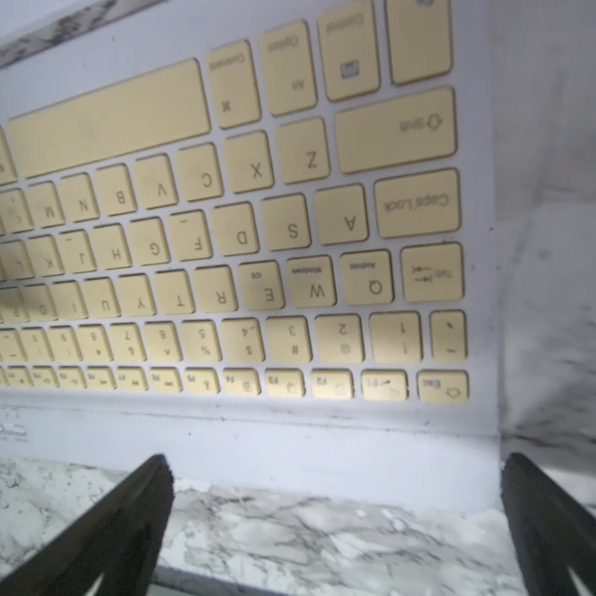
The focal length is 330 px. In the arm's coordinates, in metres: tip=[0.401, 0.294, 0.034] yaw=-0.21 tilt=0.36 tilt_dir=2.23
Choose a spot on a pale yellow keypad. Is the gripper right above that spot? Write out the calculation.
Pale yellow keypad: at (246, 150)
Going straight down, the gripper lands at: (353, 443)
Offset right in the image ≈ -0.033 m
Offset up in the image ≈ 0.086 m
Image right, in the arm's axes = (cos(yaw), sin(yaw)) = (cos(-0.21), sin(-0.21)) = (0.978, -0.208)
Image up, in the arm's axes = (-sin(yaw), cos(yaw)) = (0.208, 0.978)
Move = offset right × image right + offset up × image up = -0.033 × (0.978, -0.208) + 0.086 × (0.208, 0.978) = (-0.014, 0.091) m
New position = tip + move = (0.401, 0.294) + (-0.014, 0.091) = (0.387, 0.385) m
Distance to move = √((-0.014)² + 0.091²) = 0.092 m
Lined up (within 0.02 m)? 0.092 ≥ 0.02, so no
